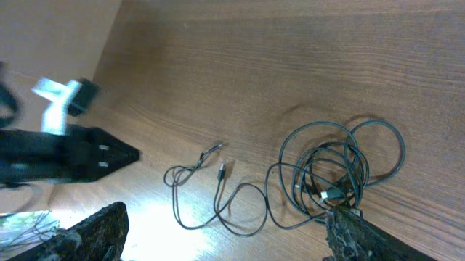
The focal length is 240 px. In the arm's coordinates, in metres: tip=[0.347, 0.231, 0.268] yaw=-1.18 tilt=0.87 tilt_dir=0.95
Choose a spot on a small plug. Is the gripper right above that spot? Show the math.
Small plug: pixel (221, 172)
Spot straight below the gripper: (339, 203)
Gap right in the image ≈ -0.192 m
Gap up in the image ≈ 0.050 m
Image right, in the arm's axes = (cos(yaw), sin(yaw)) = (cos(-1.18), sin(-1.18)) = (0.381, -0.925)
Image up, in the arm's axes = (-sin(yaw), cos(yaw)) = (0.925, 0.381)
Move = gap right * image right + gap up * image up = -0.192 * (0.381, -0.925) + 0.050 * (0.925, 0.381) = (-0.027, 0.197) m
New position = tip + move = (0.347, 0.231) + (-0.027, 0.197) = (0.320, 0.428) m
Length of the move = sqrt((-0.027)^2 + 0.197^2) = 0.199 m
Lined up (within 0.02 m)? 0.199 >= 0.02, so no
